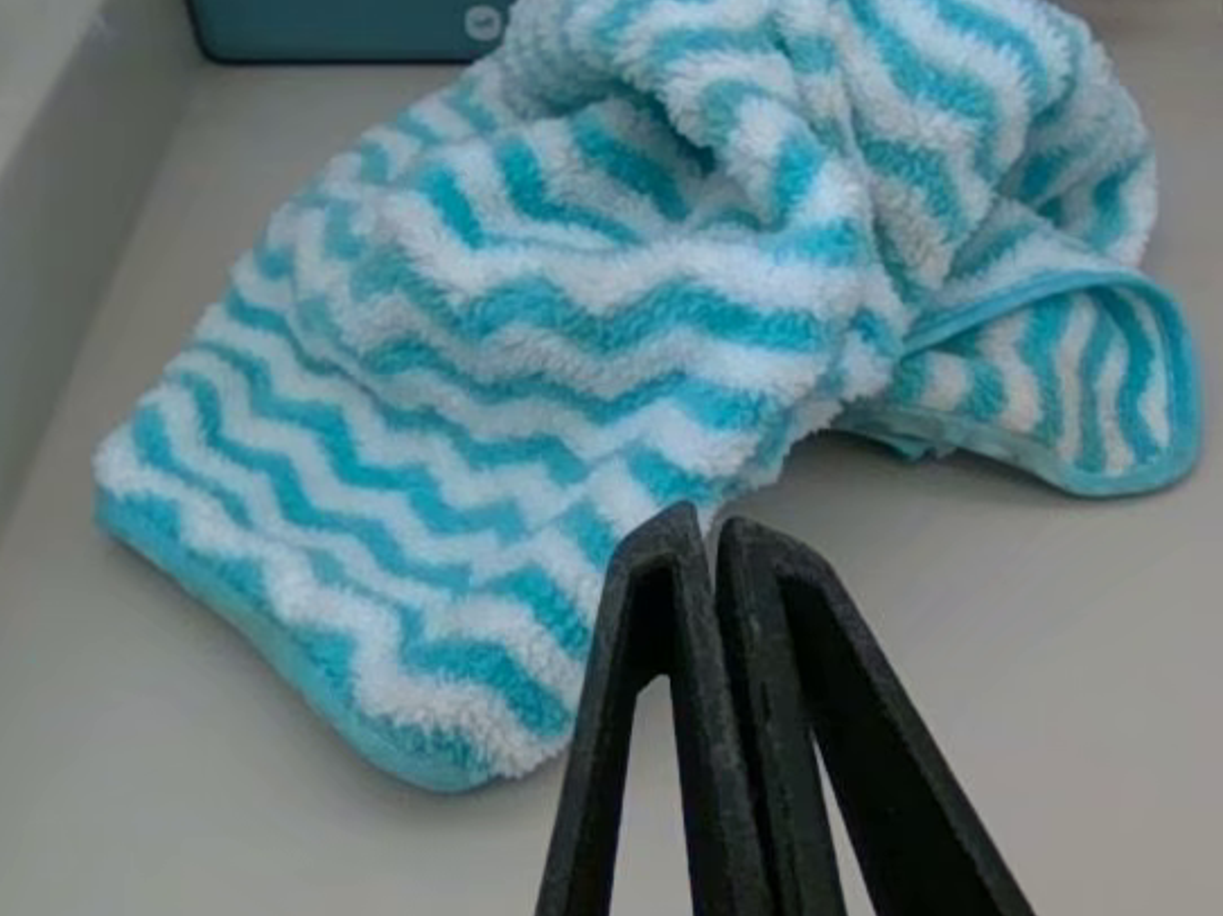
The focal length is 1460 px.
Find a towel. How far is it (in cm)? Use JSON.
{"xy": [750, 222], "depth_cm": 27.1}
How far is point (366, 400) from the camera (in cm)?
32.0
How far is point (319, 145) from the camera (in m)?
0.438
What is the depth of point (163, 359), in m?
0.372
